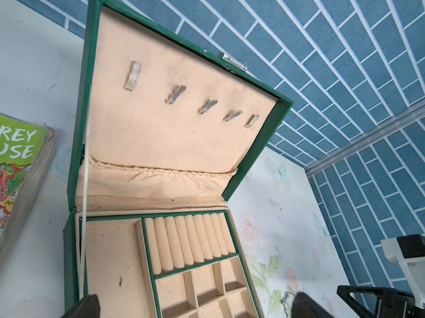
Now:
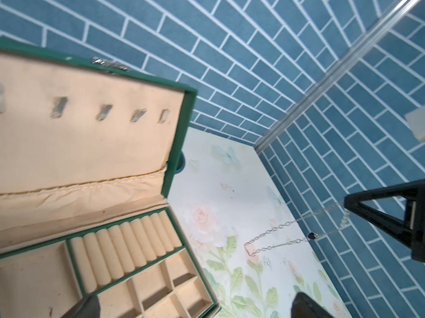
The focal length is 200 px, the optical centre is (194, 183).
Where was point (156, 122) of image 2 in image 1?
[242, 125]
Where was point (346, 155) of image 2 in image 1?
[416, 201]
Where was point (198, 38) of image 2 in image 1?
[282, 50]
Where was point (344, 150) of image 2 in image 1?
[415, 196]
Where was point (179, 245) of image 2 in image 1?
[233, 251]
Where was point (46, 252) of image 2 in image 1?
[123, 225]
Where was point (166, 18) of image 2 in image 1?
[257, 25]
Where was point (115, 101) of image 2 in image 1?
[218, 98]
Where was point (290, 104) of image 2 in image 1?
[357, 133]
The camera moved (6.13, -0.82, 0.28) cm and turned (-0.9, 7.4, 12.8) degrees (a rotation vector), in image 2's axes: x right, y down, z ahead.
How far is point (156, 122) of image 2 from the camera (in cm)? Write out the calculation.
Same point in image 1: (242, 125)
Lens distortion: small
With the camera's turn undone = (242, 125) rotated by (0.9, -7.4, -12.8) degrees = (202, 116)
Disparity in x = 202 - 156 = 46 px
Pixels from centre = 202 - 194 = 8 px
Depth = (focal length * move right - pixels from centre * move ahead) / disparity = (200 * 6.13 - 8 * 0.28) / 46 = (1226 - 2.24) / 46 = 1223.76 / 46 = 26.6 cm
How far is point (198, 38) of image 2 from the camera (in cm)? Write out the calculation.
Same point in image 1: (282, 50)
Lens distortion: small, but non-square pixels can throw off triangulation
Estimated depth: about 46.9 cm
